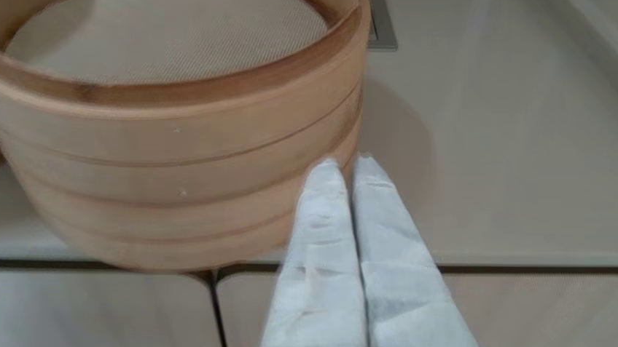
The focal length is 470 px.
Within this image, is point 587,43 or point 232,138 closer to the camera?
point 232,138

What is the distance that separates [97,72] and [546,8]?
55.0 centimetres

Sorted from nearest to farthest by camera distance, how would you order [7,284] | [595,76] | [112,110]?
[112,110] < [7,284] < [595,76]

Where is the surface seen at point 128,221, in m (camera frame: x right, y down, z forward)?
(-0.115, 0.031, 0.298)

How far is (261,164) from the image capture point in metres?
0.29

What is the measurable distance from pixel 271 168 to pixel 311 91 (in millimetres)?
55

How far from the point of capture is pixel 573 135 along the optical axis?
17.41 inches

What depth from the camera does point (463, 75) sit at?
1.666ft

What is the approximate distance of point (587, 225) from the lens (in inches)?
14.58

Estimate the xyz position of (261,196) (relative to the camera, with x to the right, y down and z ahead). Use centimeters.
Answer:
(-3.1, 1.5, 30.6)

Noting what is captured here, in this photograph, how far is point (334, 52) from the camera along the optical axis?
0.914 feet

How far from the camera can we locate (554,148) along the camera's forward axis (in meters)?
0.43

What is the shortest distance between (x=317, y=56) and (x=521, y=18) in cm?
43.2

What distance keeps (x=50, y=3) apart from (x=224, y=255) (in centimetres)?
25.3

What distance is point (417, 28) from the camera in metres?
0.57

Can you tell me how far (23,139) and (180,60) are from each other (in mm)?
121

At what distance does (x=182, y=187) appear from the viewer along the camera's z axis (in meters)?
0.28

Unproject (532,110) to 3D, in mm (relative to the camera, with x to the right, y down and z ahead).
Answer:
(221, -62, 467)

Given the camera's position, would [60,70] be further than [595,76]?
No

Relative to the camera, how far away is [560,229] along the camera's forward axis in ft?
1.20

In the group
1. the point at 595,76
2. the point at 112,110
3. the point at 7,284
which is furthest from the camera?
the point at 595,76

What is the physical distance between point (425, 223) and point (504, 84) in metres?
0.22
